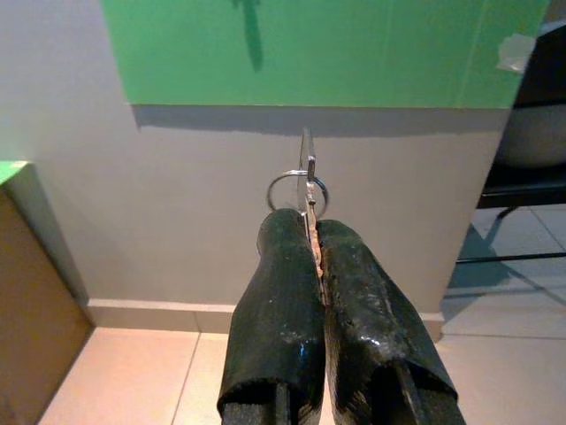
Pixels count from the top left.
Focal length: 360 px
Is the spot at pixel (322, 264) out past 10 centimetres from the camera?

no

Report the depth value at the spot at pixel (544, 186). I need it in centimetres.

82.3 centimetres

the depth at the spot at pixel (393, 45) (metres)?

0.500 metres

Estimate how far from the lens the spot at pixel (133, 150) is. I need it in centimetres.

66.1 centimetres

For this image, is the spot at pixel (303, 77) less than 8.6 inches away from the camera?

no

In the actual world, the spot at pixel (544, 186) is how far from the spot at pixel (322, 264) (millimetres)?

960 millimetres

